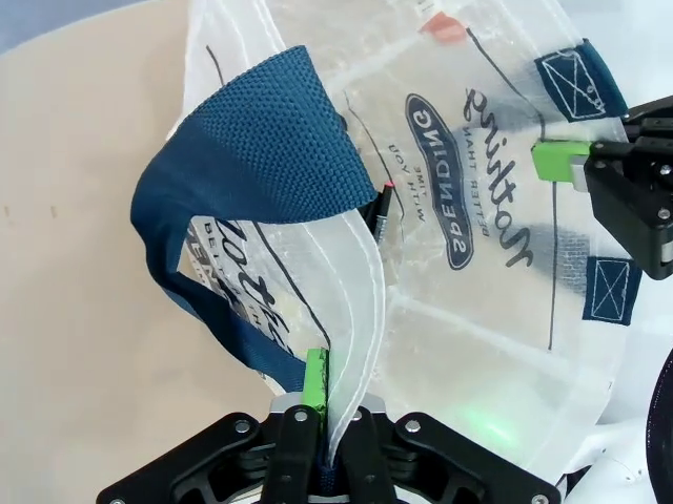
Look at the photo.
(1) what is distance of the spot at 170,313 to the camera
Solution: 38.4 centimeters
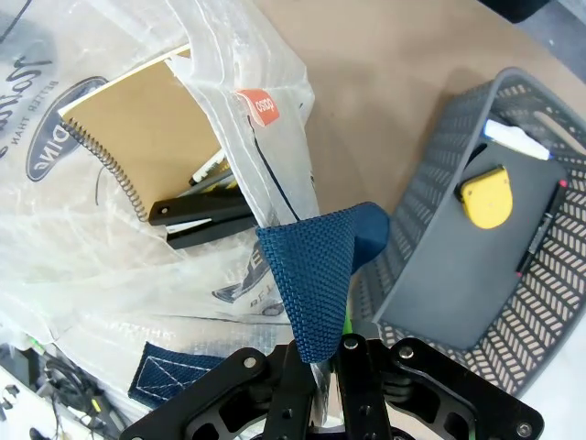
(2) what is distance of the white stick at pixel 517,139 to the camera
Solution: 31.3 centimeters
